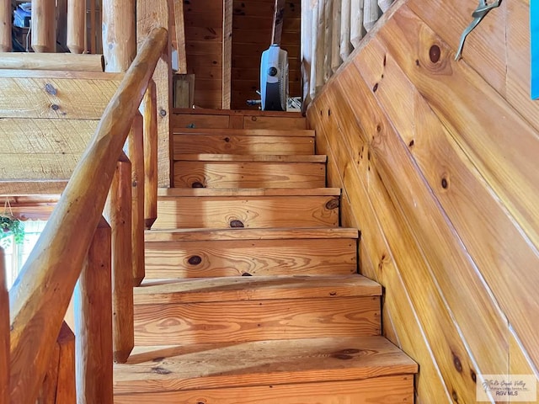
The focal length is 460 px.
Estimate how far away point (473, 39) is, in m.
1.162
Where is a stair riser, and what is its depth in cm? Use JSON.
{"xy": [256, 320], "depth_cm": 165.3}
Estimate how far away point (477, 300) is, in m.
1.163
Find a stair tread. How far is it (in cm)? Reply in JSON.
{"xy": [260, 364], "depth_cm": 144.9}
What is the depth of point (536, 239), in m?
1.001
